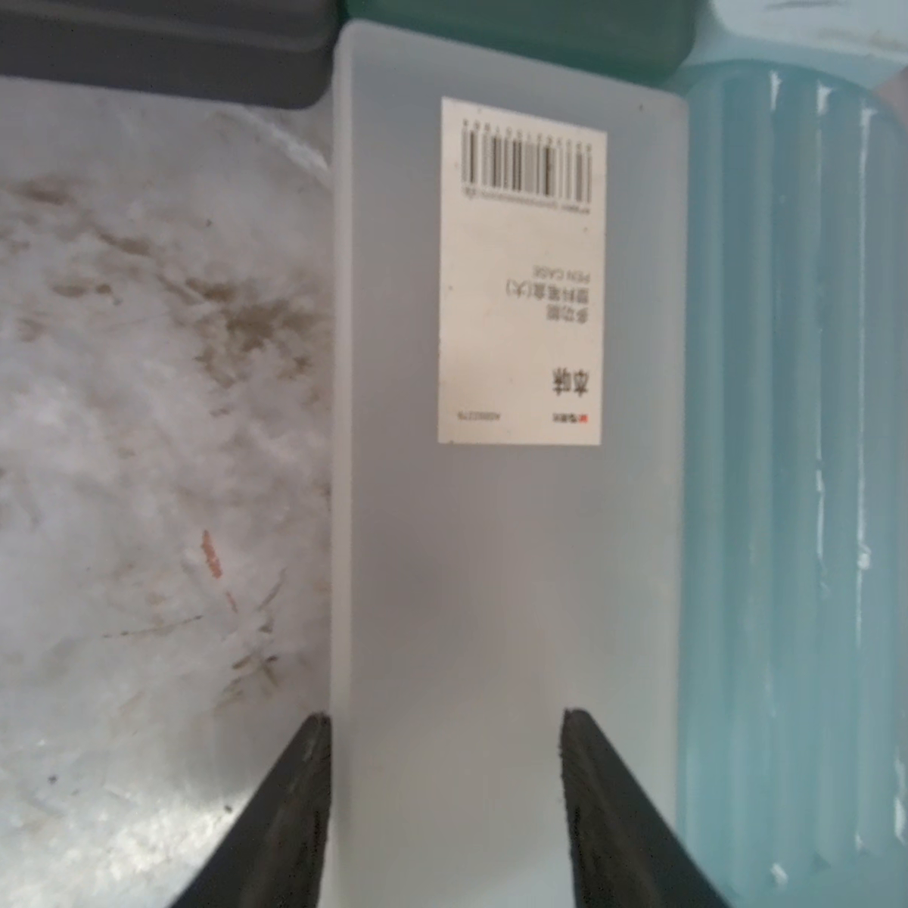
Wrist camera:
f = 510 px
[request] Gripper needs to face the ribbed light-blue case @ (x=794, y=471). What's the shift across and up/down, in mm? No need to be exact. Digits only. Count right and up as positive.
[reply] [81, 30]
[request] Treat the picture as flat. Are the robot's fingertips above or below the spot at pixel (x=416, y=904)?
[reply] above
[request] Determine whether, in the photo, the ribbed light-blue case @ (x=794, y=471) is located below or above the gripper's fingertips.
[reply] above
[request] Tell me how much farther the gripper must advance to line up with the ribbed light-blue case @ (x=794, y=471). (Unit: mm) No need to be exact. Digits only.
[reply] 44
